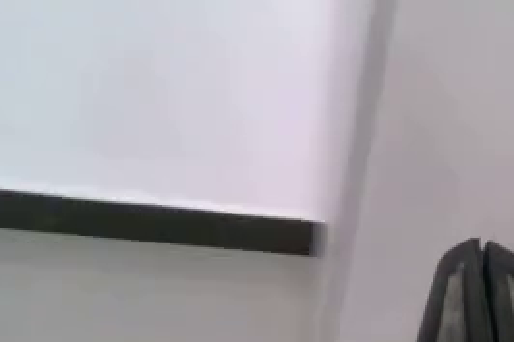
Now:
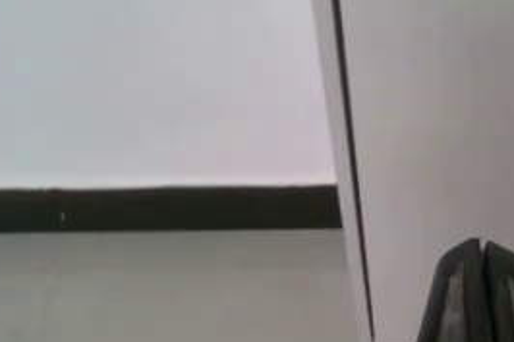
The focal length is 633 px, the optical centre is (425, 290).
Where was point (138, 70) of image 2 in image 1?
[161, 118]
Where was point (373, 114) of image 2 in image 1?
[380, 207]
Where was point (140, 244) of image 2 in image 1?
[125, 250]
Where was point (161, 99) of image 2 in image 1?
[173, 141]
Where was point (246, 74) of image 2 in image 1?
[247, 133]
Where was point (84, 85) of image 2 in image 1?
[111, 123]
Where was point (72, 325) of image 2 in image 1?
[66, 313]
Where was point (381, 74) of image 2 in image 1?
[391, 186]
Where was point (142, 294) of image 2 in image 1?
[127, 293]
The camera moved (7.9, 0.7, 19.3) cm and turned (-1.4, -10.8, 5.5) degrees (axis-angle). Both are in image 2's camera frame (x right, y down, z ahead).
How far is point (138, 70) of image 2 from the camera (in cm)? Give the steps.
Same point in image 1: (161, 118)
Lens distortion: small
Without the rotation = (161, 118) rotated by (1.4, 10.8, -5.5) degrees = (276, 131)
Parallax in x = 276 − 138 = 138 px
Pixels from centre = 276 − 425 = -149 px
Depth = (focal length × move right − pixels from centre × move ahead) / parallax = (633 × 7.9 − (-149) × 19.3) / 138 = (5000.7 − (-2875.7)) / 138 = 7876.4 / 138 = 57.1 cm
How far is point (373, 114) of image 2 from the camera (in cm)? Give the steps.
Same point in image 1: (380, 207)
Lens distortion: small
Without the rotation = (380, 207) rotated by (1.4, 10.8, -5.5) degrees = (491, 190)
Parallax in x = 491 − 373 = 118 px
Pixels from centre = 491 − 425 = 66 px
Depth = (focal length × move right − pixels from centre × move ahead) / parallax = (633 × 7.9 − 66 × 19.3) / 118 = (5000.7 − 1273.8) / 118 = 3726.9 / 118 = 31.6 cm
